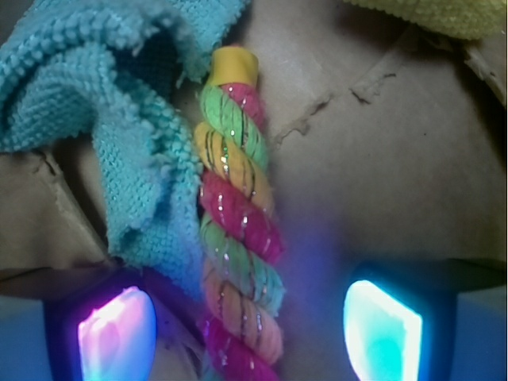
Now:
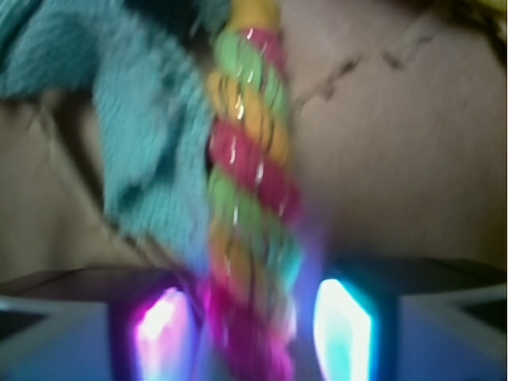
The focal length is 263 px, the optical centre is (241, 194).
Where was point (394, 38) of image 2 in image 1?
[362, 75]
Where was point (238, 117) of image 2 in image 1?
[224, 168]
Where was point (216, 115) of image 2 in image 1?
[204, 166]
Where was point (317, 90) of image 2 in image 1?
[294, 126]
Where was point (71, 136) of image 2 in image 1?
[72, 175]
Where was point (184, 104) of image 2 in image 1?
[176, 157]
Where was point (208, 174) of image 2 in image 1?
[200, 217]
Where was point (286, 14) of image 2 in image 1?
[264, 57]
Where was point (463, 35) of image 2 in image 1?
[428, 66]
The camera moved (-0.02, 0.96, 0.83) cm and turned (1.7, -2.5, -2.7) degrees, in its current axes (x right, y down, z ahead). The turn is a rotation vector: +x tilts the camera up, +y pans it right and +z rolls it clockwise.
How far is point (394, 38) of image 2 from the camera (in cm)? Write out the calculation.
Same point in image 1: (362, 75)
Lens distortion: too large to triangulate
Depth by eye ~ 6.1 cm
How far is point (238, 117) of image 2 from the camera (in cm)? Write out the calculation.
Same point in image 1: (224, 168)
Lens distortion: small
Without the rotation = (224, 168) rotated by (-1.7, 2.5, 2.7) degrees = (237, 175)
Shift in y = 175 - 117 = 58 px
Pixels from centre = 175 - 194 = -19 px
Depth = (focal length * move down - pixels from centre * move ahead) / shift = (263 * 0.96 - (-19) * 0.83) / 58 = (252.48 - (-15.77)) / 58 = 268.25 / 58 = 4.6 cm
